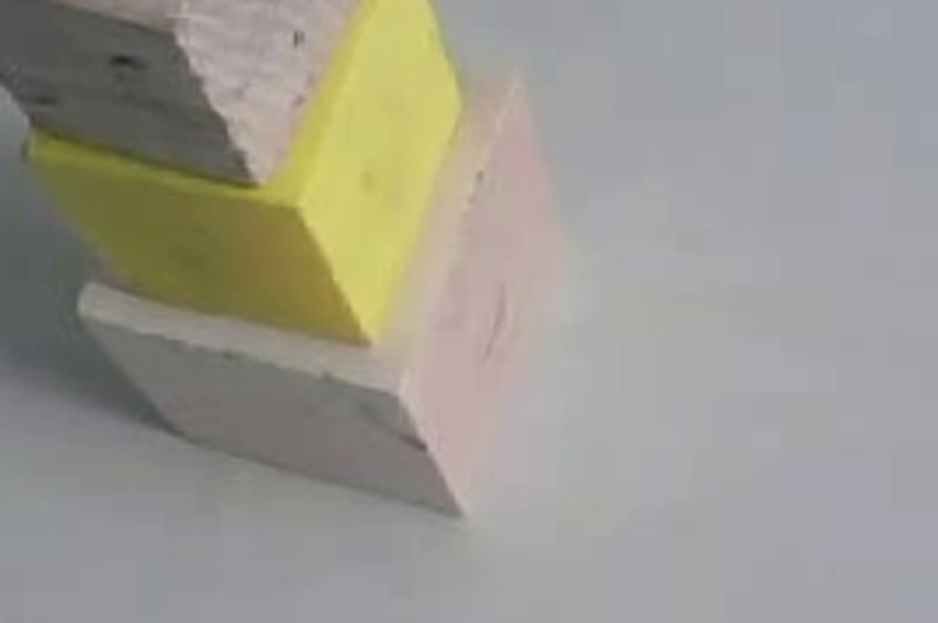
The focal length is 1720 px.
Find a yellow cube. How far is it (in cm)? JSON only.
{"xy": [302, 250], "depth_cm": 32.3}
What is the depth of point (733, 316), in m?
0.425
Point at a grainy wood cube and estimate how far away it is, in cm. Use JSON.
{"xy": [180, 47], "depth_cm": 26.8}
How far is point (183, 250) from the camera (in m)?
0.344
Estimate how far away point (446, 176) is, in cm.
36.5
